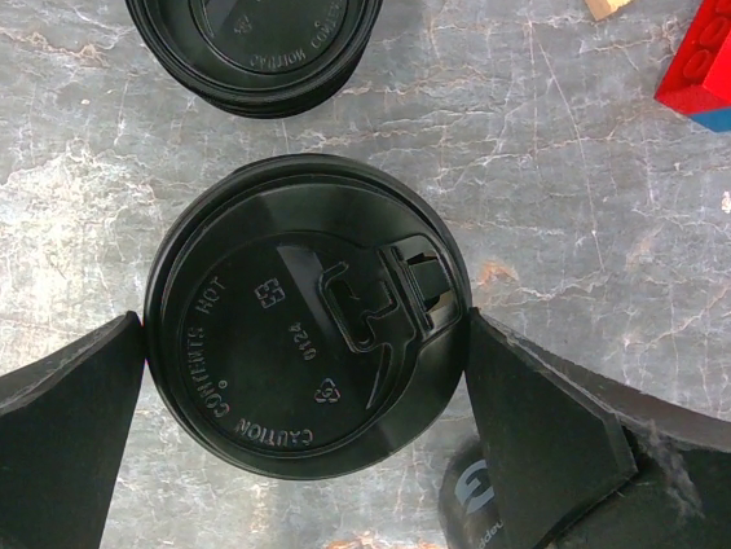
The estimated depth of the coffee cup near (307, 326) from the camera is 14.0 cm.
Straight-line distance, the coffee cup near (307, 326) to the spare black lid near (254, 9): 12.9 cm.
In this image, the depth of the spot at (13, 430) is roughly 7.9 cm.
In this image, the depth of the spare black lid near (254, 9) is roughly 20.1 cm.
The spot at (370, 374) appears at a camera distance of 14.3 cm.
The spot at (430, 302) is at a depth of 14.6 cm.
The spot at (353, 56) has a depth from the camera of 20.5 cm.
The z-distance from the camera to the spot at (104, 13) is 23.8 cm.
